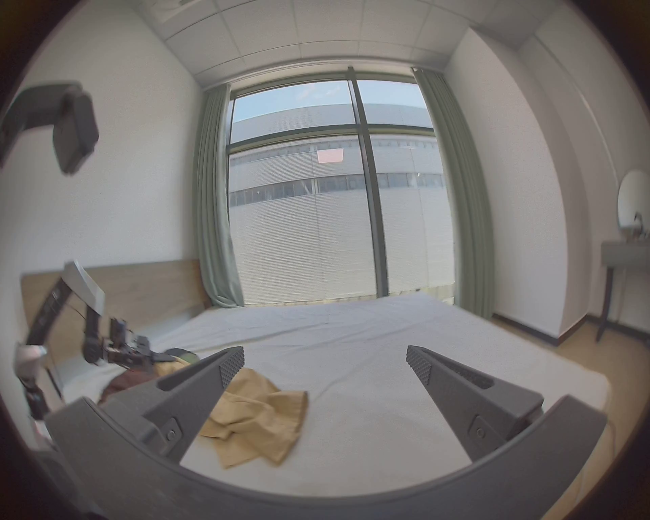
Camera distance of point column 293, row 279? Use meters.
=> ~1.596 meters
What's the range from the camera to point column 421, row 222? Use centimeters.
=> ~146.5 centimeters
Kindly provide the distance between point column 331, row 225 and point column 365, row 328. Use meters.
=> ~0.977 meters
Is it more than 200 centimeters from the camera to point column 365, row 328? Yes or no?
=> no
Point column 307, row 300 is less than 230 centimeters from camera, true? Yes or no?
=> yes
